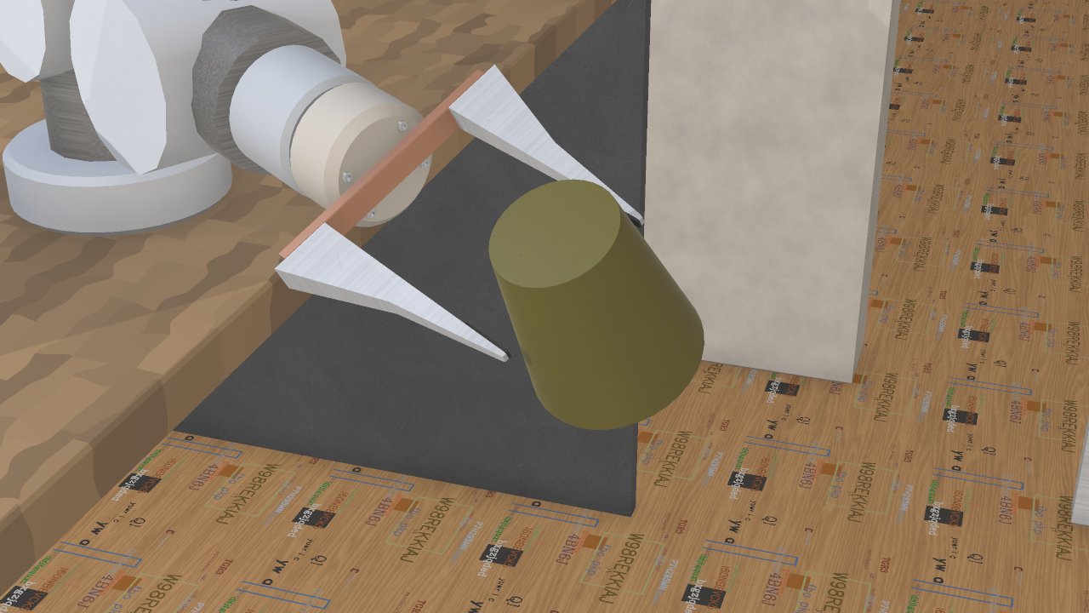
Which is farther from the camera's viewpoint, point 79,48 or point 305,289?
point 79,48

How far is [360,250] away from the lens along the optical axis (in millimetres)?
636

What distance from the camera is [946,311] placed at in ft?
6.879

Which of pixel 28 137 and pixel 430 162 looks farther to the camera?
pixel 28 137

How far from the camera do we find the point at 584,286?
54.2 cm

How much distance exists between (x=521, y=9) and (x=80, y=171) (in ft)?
1.600

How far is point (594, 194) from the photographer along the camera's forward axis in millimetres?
561

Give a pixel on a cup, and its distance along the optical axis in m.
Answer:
[593, 307], 0.549 m

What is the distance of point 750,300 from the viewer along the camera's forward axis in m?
1.907

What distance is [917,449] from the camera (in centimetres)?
178.2

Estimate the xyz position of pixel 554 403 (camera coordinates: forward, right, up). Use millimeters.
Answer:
(595, 4, -38)

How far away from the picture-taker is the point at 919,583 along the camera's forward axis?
5.109ft

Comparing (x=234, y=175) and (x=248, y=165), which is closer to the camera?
(x=248, y=165)

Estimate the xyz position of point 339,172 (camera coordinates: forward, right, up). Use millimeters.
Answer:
(654, -89, 58)

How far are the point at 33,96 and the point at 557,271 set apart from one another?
0.616 metres

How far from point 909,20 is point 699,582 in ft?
6.862

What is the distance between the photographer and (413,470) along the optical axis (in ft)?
5.683

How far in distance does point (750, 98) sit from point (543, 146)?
1.190 meters
